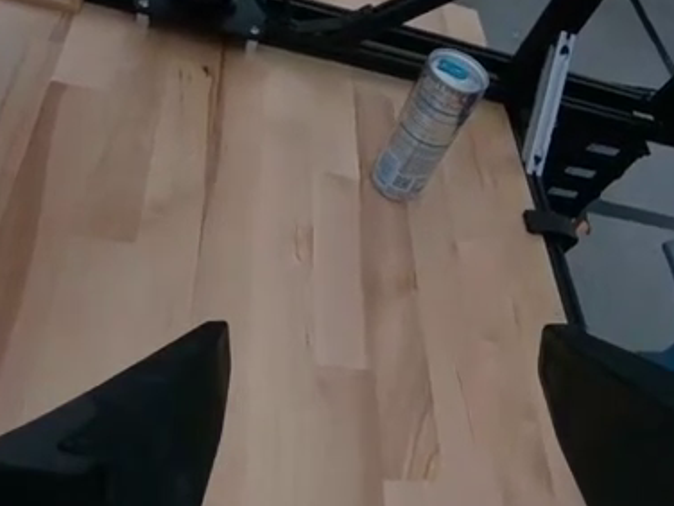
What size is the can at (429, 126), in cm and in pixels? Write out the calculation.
True size ≈ 14.0 cm
Edges: (394, 199), (465, 56)
Size in the image = √((465 − 394)² + (199 − 56)²) = 160 px
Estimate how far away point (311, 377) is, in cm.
42.1
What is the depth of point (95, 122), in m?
0.48
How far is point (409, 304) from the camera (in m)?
0.49
